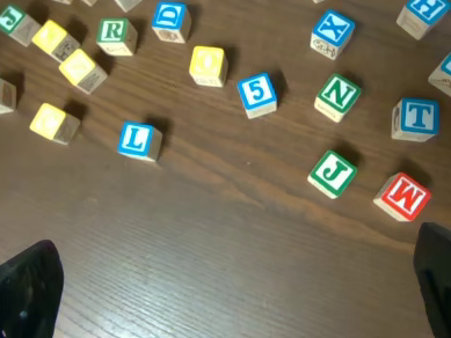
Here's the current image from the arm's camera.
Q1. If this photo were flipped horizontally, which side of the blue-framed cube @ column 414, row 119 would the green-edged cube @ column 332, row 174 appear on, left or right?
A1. right

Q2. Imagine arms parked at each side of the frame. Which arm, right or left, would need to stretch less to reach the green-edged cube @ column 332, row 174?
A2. right

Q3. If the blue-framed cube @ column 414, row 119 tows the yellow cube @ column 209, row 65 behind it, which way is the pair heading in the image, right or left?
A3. right

